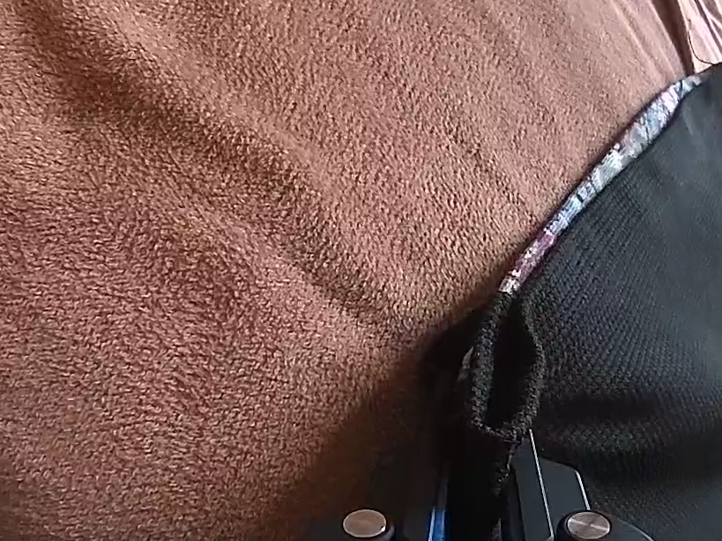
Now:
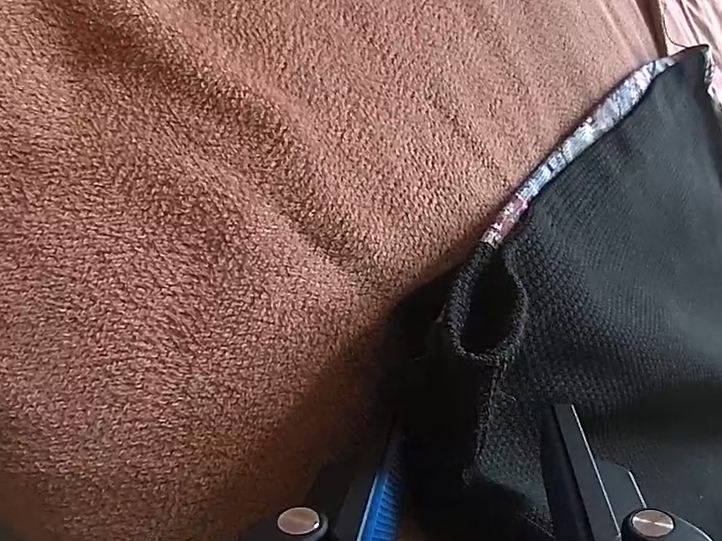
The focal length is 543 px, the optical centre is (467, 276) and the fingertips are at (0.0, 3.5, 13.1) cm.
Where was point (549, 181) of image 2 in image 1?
[579, 213]
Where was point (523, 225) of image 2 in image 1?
[549, 264]
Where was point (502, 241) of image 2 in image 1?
[521, 288]
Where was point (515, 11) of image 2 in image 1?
[537, 35]
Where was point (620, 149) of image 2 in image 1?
[650, 175]
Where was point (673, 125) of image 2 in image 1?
[703, 147]
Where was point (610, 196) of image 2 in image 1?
[643, 224]
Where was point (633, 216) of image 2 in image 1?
[667, 244]
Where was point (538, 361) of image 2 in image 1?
[567, 406]
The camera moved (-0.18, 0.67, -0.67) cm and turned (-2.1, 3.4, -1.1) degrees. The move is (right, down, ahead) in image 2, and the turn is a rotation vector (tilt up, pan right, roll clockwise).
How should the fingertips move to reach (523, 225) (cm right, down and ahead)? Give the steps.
Same point in image 1: (549, 264)
Lens distortion: small
With the camera's turn undone = (549, 264) rotated by (2.1, -3.4, 1.1) degrees = (517, 245)
Shift in y = 245 - 225 = 20 px
Pixels from centre = 245 - 276 = -31 px
Depth = (focal length * move down - pixels from centre * move ahead) / shift = (543 * 0.67 - (-31) * (-0.67)) / 20 = (363.81 - 20.77) / 20 = 343.04 / 20 = 17.2 cm
Right of the camera = (x - centre x) * depth / focal length = (523 - 467) * 17.2 / 543 = 1.8 cm
Down from the camera = (y - centre y) * depth / focal length = (225 - 276) * 17.2 / 543 = -1.6 cm
Offset = (right, down, depth) - fingertips = (1.8, -1.6, 17.2) - (0.0, 3.5, 13.1) = (1.8, -5.1, 4.1) cm
Between the fingers? no
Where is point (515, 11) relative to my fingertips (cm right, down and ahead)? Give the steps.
Same point in image 1: (537, 35)
Lens distortion: too large to triangulate
Depth by eye ≈ 19.9 cm
Right of the camera ≈ 1.9 cm
Down from the camera ≈ -10.7 cm
Offset = (right, down, depth) - fingertips = (1.9, -10.7, 19.9) - (0.0, 3.5, 13.1) = (1.9, -14.2, 6.8) cm
Between the fingers? no
